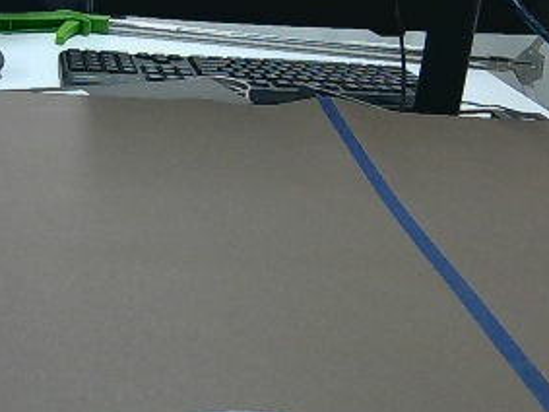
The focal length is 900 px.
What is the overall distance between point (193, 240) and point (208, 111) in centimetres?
20.0

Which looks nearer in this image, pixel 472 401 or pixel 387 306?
pixel 472 401

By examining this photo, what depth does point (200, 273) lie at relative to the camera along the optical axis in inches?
15.21

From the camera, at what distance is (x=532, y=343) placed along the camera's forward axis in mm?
370

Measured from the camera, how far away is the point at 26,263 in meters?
0.38

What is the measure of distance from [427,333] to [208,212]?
13.4cm

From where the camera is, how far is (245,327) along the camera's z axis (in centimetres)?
35.1

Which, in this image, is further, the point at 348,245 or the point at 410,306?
the point at 348,245

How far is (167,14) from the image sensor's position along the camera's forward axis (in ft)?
2.34

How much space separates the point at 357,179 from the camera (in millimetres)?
515

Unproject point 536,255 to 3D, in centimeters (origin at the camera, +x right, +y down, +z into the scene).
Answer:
(12.8, 2.4, 44.9)

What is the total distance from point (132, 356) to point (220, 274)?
7.6 cm

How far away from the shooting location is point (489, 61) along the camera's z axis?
1.27 metres

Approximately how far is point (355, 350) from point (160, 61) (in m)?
0.73

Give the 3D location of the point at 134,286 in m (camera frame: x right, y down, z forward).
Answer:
(-0.058, 0.033, 0.368)

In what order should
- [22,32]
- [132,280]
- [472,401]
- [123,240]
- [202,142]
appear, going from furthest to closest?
[22,32] > [202,142] > [123,240] > [132,280] > [472,401]

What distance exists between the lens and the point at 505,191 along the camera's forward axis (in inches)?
20.77

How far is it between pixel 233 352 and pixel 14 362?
0.261ft

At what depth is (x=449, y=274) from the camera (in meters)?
0.42

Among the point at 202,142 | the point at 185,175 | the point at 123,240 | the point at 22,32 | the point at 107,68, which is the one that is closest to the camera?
the point at 123,240

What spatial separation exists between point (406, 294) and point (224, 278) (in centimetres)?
8.0

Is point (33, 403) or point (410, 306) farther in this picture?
point (410, 306)

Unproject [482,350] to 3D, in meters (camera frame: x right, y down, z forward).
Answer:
(0.081, 0.057, 0.360)
